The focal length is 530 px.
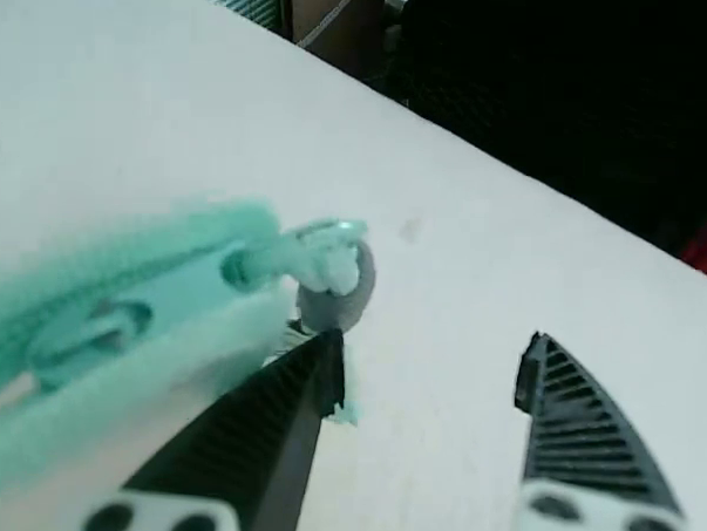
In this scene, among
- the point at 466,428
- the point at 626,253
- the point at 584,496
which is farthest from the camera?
the point at 626,253

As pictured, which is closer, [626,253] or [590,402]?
[590,402]

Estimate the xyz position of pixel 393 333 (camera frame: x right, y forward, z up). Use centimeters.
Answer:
(2.4, 31.1, -4.0)

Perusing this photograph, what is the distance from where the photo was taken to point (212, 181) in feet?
1.154

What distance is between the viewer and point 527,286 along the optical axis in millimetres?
350

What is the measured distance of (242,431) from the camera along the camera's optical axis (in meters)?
0.098

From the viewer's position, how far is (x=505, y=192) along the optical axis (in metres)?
0.396

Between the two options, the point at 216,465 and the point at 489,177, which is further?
the point at 489,177

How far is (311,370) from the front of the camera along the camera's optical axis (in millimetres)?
119

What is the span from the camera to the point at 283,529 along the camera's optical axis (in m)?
0.093

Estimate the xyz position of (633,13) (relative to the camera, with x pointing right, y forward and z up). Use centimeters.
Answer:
(23.6, 44.2, 21.2)

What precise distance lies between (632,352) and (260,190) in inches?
10.39

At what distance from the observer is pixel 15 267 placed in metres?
0.291

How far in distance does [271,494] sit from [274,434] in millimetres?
13

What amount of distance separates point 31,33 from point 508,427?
0.430m

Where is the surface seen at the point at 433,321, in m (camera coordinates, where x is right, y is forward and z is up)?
(0.049, 0.321, -0.034)

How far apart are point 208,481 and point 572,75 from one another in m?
0.531

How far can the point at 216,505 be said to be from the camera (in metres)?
0.077

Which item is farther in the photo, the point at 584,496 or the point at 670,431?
the point at 670,431

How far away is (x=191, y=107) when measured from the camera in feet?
1.267

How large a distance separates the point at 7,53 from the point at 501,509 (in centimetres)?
43.7

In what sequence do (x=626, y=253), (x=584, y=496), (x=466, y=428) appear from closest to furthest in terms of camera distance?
(x=584, y=496) → (x=466, y=428) → (x=626, y=253)

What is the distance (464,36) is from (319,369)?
1.760ft
